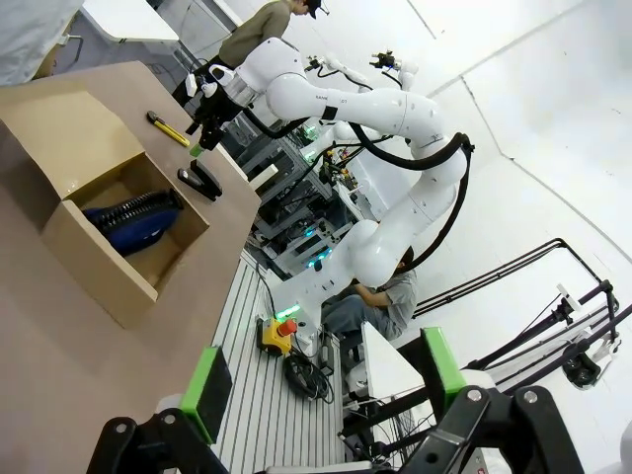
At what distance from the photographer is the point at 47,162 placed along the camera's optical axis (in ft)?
1.177

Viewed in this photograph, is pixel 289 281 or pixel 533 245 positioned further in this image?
pixel 533 245

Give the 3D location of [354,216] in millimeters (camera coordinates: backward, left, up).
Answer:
(-2760, -293, 202)

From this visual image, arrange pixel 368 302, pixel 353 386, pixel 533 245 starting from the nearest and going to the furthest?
1. pixel 353 386
2. pixel 368 302
3. pixel 533 245

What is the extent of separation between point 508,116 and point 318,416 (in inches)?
174.93

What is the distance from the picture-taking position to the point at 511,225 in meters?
3.282

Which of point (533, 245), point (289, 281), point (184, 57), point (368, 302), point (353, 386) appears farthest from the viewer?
point (184, 57)

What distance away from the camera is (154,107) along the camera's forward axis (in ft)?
2.716

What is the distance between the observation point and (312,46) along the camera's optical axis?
3.602 m

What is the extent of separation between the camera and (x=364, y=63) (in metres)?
3.699

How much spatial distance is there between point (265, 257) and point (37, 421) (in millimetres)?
2538

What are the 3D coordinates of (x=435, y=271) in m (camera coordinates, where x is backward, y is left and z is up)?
(-3.570, -1.243, -0.293)

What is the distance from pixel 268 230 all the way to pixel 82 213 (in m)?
2.442

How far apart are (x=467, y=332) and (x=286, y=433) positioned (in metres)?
2.278

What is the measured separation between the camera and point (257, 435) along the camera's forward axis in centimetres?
71.5

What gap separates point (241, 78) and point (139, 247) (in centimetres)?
43.7

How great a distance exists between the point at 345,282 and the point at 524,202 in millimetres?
3230

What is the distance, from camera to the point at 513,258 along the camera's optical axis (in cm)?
297.8

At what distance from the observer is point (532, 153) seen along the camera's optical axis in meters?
3.812

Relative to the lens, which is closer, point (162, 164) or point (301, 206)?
point (162, 164)

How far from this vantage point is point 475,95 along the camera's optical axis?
3.854 meters

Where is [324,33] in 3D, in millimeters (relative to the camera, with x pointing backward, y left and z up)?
(-3519, -91, 2337)

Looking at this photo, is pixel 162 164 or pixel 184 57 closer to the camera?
pixel 162 164
